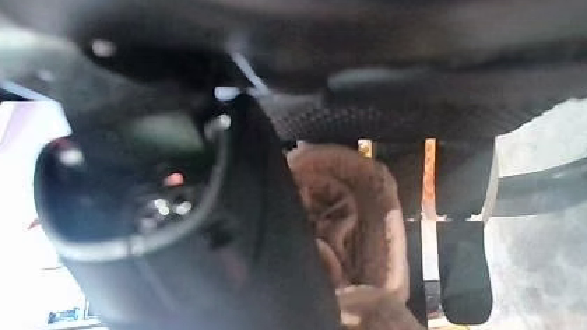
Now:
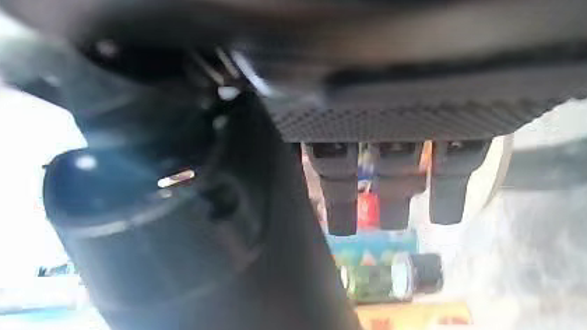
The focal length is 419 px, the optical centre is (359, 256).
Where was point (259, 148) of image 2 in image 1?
on the gripper
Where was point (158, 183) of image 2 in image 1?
moved
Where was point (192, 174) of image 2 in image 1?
moved
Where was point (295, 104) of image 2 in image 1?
on the gripper
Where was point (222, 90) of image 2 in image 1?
on the gripper
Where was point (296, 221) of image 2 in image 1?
on the gripper
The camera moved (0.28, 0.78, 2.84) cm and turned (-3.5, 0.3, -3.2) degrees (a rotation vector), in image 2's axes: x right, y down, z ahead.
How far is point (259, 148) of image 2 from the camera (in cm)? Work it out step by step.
Same point in image 1: it moves with the camera, so can't triangulate
Depth by eye ~ 6.0 cm
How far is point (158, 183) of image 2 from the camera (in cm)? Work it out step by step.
Same point in image 1: it moved, so can't triangulate
Depth by eye ~ 5.3 cm
